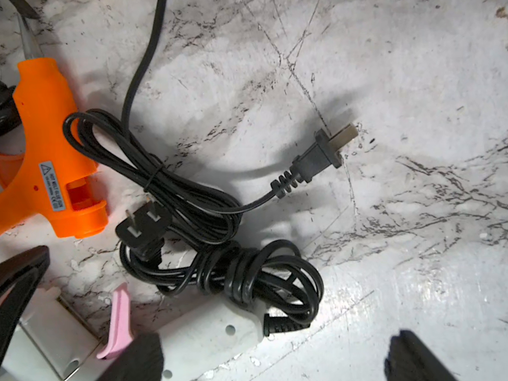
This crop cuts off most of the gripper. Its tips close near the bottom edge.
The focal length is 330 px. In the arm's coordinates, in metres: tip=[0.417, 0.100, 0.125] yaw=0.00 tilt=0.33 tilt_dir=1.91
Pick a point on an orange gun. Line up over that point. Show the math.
Orange gun: at (43, 178)
Spot straight below the gripper: (298, 222)
Offset right in the image ≈ -0.148 m
Offset up in the image ≈ 0.026 m
Image right, in the arm's axes = (cos(yaw), sin(yaw)) = (cos(0.00), sin(0.00)) = (1.000, 0.000)
Image up, in the arm's axes = (-sin(yaw), cos(yaw)) = (0.000, 1.000)
Move = offset right × image right + offset up × image up = -0.148 × (1.000, 0.000) + 0.026 × (0.000, 1.000) = (-0.148, 0.026) m
Goal = tip + move = (0.417, 0.100) + (-0.148, 0.026) = (0.269, 0.126) m
Distance to move = √((-0.148)² + 0.026²) = 0.150 m
Lined up to begin with (within 0.02 m)? 0.150 ≥ 0.02, so no
